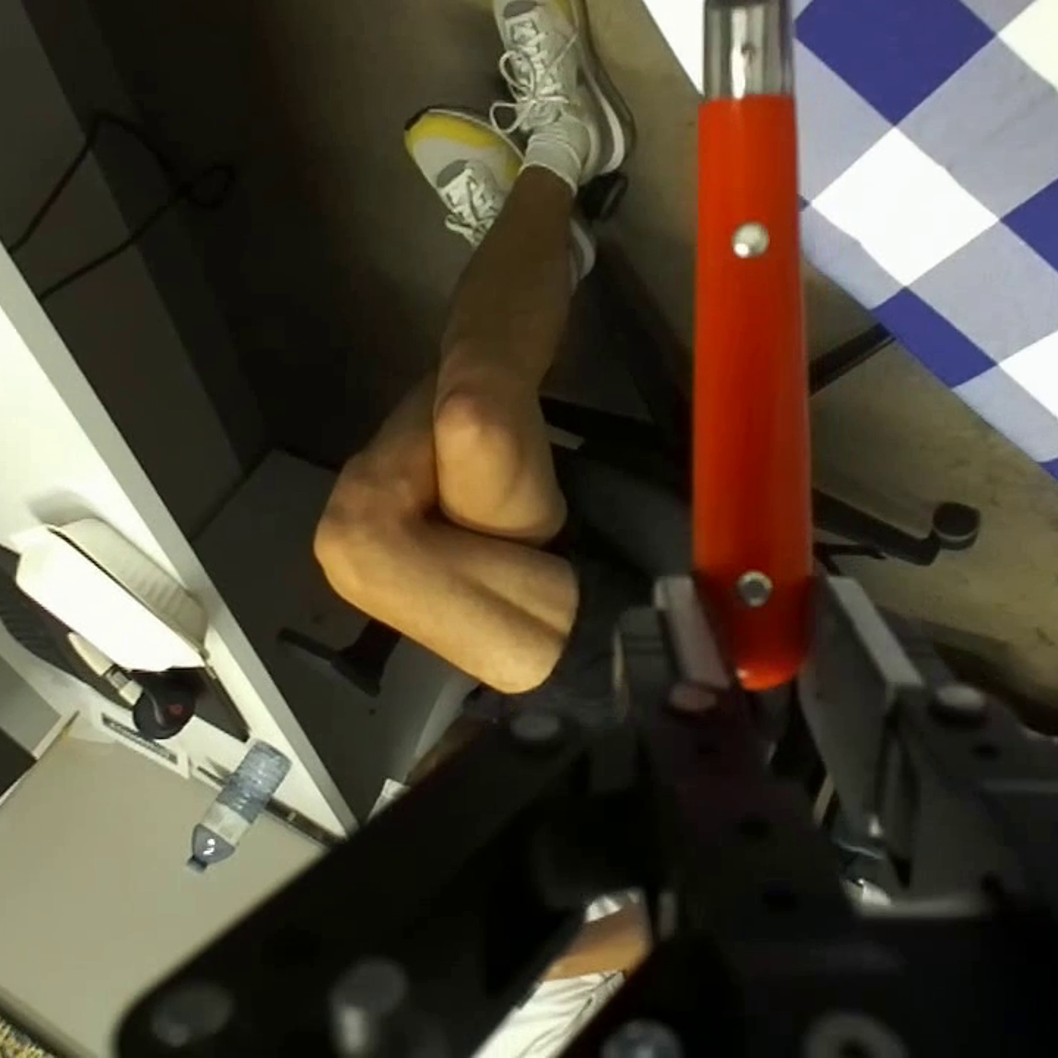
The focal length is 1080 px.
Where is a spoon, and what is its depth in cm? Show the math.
Position in the image: (750, 347)
Endpoints: (694, 347), (806, 344)
Span in the image = sqrt((806 - 694)^2 + (347 - 344)^2) = 112 px
Actual span: about 1.7 cm
Distance from the camera = focal length * actual span / span in the image = 1080 * 1.7 / 112 = 16.4 cm
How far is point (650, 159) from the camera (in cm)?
140.6
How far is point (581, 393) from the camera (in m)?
1.732
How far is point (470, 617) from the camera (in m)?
1.056
